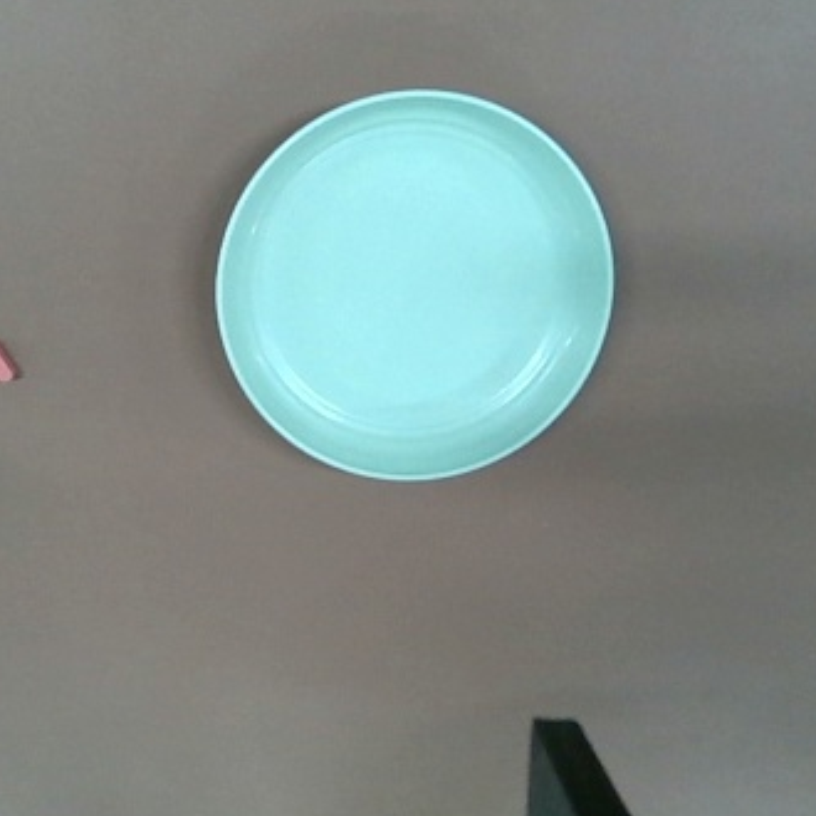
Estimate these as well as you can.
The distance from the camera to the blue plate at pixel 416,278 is 19 in.
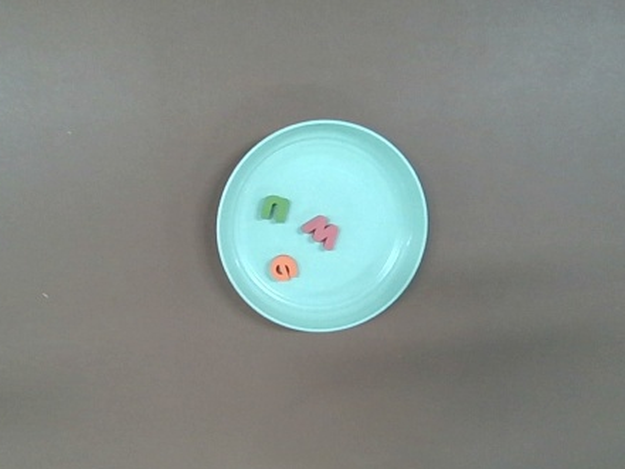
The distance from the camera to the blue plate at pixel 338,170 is 20 in.
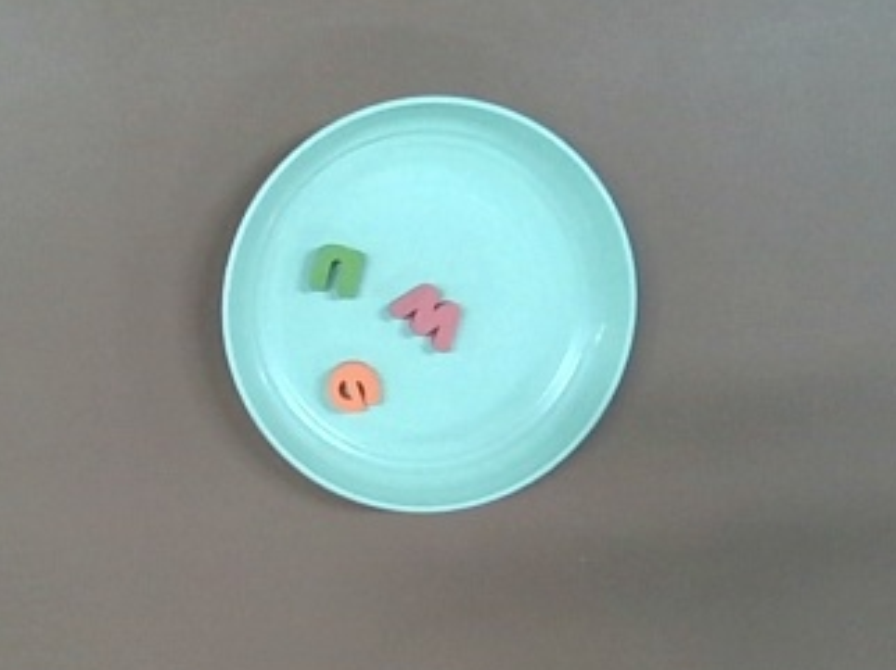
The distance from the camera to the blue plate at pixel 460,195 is 20 in.
